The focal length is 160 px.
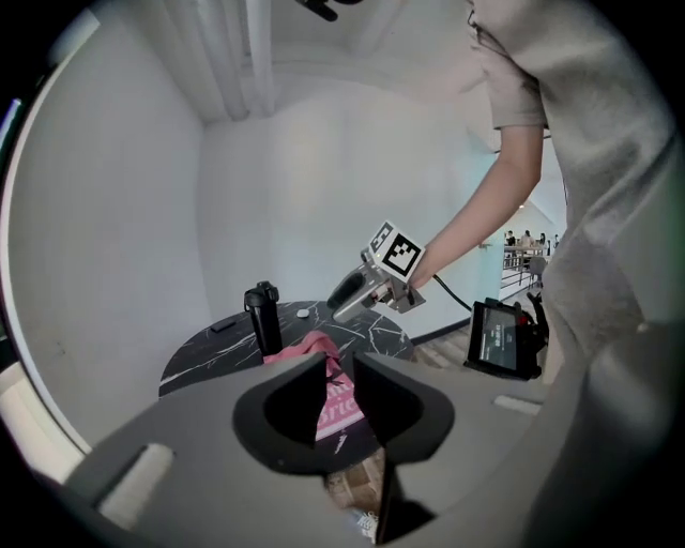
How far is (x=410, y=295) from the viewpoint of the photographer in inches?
11.64

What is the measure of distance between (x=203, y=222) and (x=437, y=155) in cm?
196.8

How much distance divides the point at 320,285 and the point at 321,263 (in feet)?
0.490

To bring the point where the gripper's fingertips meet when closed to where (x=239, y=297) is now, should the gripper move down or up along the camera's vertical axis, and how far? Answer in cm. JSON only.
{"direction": "down", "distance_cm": 10.3}

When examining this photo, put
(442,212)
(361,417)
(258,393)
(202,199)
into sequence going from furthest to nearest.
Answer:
(442,212), (202,199), (361,417), (258,393)

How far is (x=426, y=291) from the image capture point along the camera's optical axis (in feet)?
4.673

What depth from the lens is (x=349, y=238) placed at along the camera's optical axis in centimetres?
110.1

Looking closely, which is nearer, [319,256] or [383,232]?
[383,232]

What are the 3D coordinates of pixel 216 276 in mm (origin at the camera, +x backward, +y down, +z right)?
(-927, 17, -851)

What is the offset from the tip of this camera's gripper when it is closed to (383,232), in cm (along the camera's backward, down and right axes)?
(-15.5, -12.4, 6.1)

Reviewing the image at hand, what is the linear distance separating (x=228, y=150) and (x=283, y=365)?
4.456 feet

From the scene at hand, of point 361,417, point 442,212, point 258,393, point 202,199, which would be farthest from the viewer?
point 442,212

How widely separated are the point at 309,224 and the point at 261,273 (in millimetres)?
453

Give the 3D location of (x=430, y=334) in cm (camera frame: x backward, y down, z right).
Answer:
(-158.8, 66.5, 96.4)

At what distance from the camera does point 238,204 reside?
2.904ft

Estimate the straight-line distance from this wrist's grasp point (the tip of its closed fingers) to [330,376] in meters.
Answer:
0.268

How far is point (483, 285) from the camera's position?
158.9cm

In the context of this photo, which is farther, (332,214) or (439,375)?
(332,214)

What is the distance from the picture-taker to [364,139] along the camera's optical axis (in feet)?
3.260

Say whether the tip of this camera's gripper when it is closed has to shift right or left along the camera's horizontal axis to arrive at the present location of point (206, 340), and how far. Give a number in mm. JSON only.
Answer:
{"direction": "left", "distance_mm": 524}

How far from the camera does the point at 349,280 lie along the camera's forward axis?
330 millimetres

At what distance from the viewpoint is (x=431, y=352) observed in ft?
4.901

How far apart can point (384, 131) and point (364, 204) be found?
2.232 ft

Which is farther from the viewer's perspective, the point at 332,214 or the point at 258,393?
the point at 332,214

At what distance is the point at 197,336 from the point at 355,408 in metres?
0.662

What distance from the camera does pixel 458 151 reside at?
4.026 feet

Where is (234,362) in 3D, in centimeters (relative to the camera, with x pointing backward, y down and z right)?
(-38.1, 25.5, -31.2)
